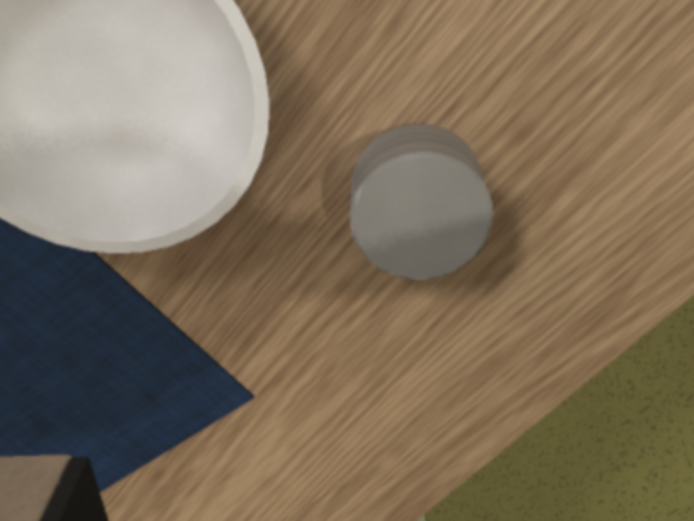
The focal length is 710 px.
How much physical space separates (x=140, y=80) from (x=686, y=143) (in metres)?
0.136

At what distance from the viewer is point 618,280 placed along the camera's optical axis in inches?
7.82

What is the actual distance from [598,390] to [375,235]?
1.557 ft

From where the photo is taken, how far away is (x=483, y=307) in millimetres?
204

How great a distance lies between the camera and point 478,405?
0.224 meters

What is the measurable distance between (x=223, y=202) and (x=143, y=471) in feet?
0.395

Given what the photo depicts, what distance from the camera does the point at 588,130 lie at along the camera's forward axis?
176 mm

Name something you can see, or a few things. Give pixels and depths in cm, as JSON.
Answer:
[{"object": "cylinder", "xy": [420, 202], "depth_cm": 16.5}, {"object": "bowl", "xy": [79, 72], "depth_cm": 16.9}]

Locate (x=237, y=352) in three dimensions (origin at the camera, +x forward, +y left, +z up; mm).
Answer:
(215, 33, -27)

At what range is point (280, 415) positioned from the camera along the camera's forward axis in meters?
0.228

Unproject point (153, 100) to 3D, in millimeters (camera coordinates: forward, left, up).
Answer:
(171, 46, 38)

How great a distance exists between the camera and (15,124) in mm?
172

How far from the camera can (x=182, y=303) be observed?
8.12 inches

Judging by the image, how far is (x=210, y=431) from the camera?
23.2 cm
